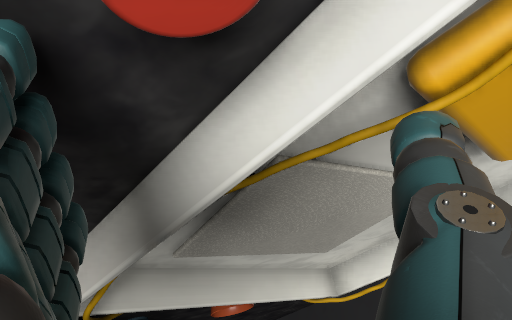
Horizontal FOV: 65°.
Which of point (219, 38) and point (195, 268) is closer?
point (219, 38)

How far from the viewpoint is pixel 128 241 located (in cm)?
28.1

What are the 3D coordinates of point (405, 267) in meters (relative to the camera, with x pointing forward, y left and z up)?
(0.105, -0.039, -0.028)

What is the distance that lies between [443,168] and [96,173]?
8.36 inches

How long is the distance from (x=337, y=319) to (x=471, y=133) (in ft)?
2.881

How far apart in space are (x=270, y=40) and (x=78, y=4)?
87mm

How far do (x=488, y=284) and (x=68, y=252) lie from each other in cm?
15.5

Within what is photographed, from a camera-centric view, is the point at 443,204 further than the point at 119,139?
No

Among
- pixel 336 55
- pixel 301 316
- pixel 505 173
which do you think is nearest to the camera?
pixel 336 55

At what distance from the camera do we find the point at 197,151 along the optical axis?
23.7cm

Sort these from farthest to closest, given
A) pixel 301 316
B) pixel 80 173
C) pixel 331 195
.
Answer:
1. pixel 301 316
2. pixel 331 195
3. pixel 80 173

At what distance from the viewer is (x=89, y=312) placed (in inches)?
13.91

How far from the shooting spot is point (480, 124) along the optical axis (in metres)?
0.258

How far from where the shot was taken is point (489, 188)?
131 millimetres

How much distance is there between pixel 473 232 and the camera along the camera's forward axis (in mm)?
106

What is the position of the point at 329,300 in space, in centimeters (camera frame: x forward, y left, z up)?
(59.9, -11.0, -20.9)

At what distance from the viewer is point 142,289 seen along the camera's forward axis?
416 mm

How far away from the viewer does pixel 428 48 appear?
21.1 centimetres

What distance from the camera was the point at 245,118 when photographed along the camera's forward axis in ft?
0.688

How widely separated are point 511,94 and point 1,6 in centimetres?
25.9

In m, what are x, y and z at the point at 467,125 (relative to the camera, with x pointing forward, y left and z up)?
(0.258, -0.136, 0.022)

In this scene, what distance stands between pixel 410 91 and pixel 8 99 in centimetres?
22.3
